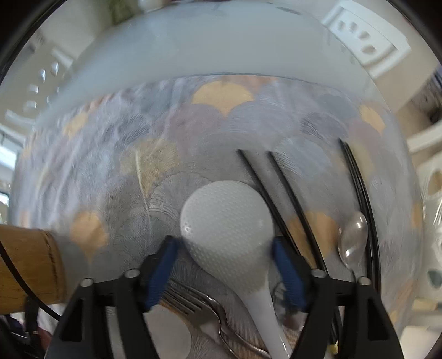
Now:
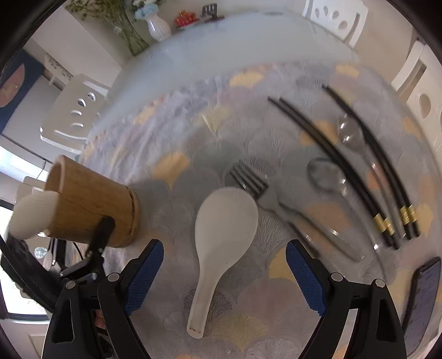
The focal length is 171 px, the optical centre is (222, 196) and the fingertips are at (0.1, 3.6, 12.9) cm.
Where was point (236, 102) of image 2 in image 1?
[193, 140]
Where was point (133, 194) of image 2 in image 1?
[53, 252]
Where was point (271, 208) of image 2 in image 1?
[208, 331]
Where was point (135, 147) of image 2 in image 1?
[58, 175]
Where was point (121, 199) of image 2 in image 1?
[38, 269]
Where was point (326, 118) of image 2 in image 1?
[329, 207]
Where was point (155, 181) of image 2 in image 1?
[74, 244]
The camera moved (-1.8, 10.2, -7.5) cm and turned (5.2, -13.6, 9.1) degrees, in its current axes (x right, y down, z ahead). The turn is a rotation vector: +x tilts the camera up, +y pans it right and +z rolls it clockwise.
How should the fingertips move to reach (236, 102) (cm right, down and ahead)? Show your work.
Match in image 1: (193, 140)
Lens distortion: too large to triangulate
Estimated depth ≈ 21.5 cm
Right of the camera ≈ 2.1 cm
Down from the camera ≈ -13.3 cm
Offset = (right, down, depth) - fingertips = (2.1, -13.3, 21.5) - (0.1, 3.6, 12.9) = (2.0, -16.9, 8.6) cm
Would the fingertips close on that exact spot? no
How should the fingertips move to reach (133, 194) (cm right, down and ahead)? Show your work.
Match in image 1: (53, 252)
Lens distortion: too large to triangulate
Estimated depth ≈ 21.4 cm
Right of the camera ≈ -12.4 cm
Down from the camera ≈ -0.3 cm
Offset = (right, down, depth) - fingertips = (-12.4, -0.3, 21.4) - (0.1, 3.6, 12.9) = (-12.5, -3.9, 8.5) cm
Would the fingertips close on that exact spot? no
